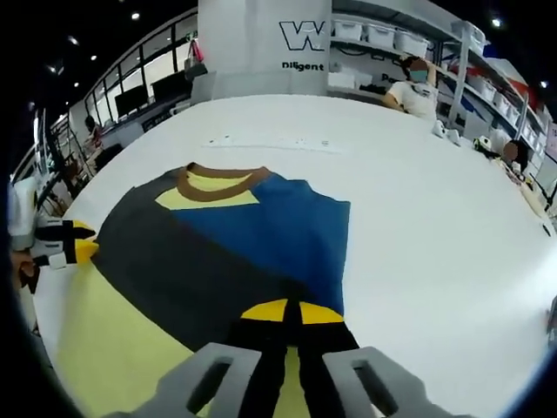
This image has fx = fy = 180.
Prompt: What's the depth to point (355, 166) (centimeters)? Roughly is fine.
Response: 26

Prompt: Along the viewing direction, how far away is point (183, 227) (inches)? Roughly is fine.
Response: 7

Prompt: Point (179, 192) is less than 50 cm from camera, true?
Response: yep

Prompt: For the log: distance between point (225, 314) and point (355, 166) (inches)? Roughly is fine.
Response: 10

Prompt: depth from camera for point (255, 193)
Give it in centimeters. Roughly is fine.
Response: 21

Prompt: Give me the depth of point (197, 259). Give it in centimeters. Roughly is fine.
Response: 15

